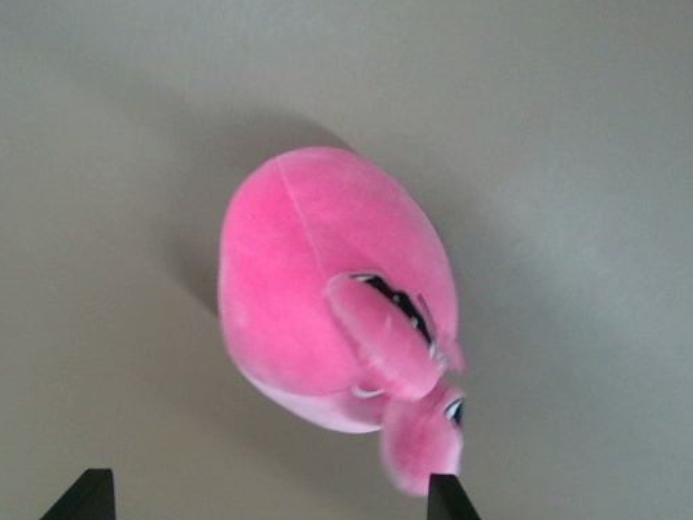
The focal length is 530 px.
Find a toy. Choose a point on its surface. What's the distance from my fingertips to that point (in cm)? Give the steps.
Where the fingertips would meet: pixel (271, 505), depth ≈ 16.4 cm
Toy: pixel (338, 309), depth ≈ 22.3 cm
Forward = object depth - fingertip depth = 22.3 - 16.4 = 5.9 cm
Right of the fingertips ≈ 2.4 cm
Down from the fingertips ≈ -6.0 cm
Straight-line distance = sqrt(forward^2 + right^2 + down^2) = sqrt(5.9^2 + 2.4^2 + (-6.0)^2) = 8.8 cm
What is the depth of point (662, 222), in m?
0.37
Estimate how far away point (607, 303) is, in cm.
40.0
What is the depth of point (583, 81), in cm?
33.8
